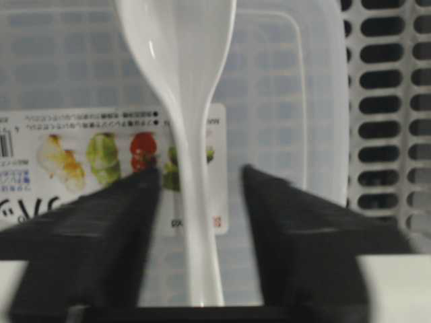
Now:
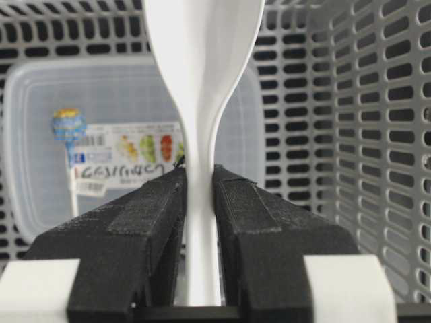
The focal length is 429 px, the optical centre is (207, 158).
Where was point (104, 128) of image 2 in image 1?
[10, 120]
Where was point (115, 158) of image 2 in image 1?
[37, 182]
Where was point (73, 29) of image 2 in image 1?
out of view
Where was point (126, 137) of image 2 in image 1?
[58, 139]
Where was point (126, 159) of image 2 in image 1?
[60, 184]
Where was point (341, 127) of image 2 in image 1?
out of view
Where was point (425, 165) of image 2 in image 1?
out of view
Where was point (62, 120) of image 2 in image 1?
out of view
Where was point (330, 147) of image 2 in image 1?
out of view
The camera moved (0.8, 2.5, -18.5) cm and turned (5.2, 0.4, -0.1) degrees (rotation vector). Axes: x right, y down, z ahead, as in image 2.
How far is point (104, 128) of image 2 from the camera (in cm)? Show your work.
Same point in image 1: (10, 120)
Lens distortion: small
Corrected for the turn = (10, 120) rotated by (-5.2, -0.4, 0.1) degrees = (7, 159)
Shift in x = 7 - 104 = -97 px
Pixels from centre = 7 - 207 = -200 px
Depth = (focal length * move right - pixels from centre * move ahead) / shift = (429 * 0.8 - (-200) * (-18.5)) / (-97) = (343.2 - 3700) / (-97) = -3356.8 / (-97) = 34.6 cm
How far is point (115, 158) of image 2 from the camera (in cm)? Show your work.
Same point in image 1: (37, 182)
Lens distortion: small
Corrected for the turn = (37, 182) rotated by (-5.2, -0.4, 0.1) degrees = (32, 221)
Shift in x = 32 - 115 = -83 px
Pixels from centre = 32 - 207 = -175 px
Depth = (focal length * move right - pixels from centre * move ahead) / shift = (429 * 0.8 - (-175) * (-18.5)) / (-83) = (343.2 - 3237.5) / (-83) = -2894.3 / (-83) = 34.9 cm
